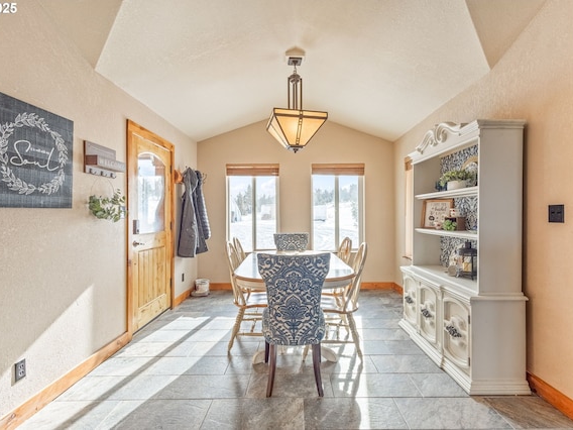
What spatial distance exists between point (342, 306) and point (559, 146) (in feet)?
6.22

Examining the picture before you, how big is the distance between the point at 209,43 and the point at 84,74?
1.00m

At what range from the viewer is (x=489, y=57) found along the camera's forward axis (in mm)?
2428

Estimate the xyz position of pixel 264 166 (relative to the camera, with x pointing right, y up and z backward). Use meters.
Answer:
(-0.35, 0.80, -5.11)

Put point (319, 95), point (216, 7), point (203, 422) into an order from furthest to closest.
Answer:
point (319, 95), point (216, 7), point (203, 422)

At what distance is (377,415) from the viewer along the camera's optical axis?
1.88 meters

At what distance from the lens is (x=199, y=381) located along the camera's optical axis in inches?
90.8

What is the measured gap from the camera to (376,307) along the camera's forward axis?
159 inches

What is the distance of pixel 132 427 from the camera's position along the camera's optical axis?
1.82 m

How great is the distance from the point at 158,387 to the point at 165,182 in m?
2.48

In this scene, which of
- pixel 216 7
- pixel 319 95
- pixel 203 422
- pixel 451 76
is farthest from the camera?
pixel 319 95

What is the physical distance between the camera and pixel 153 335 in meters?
3.21

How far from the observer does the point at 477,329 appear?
2.11 metres

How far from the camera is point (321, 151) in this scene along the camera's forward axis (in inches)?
201

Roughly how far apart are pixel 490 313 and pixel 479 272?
0.28 metres

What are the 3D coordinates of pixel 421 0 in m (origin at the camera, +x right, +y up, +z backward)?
(0.92, 1.47, -2.12)

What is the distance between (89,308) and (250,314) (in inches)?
62.7

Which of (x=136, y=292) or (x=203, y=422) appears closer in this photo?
(x=203, y=422)

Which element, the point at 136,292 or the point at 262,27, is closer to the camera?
the point at 262,27

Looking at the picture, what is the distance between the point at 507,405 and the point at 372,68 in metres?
2.95

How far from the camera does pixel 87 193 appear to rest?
2.48 m

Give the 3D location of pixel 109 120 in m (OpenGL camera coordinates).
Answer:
(-1.56, 0.83, -2.80)
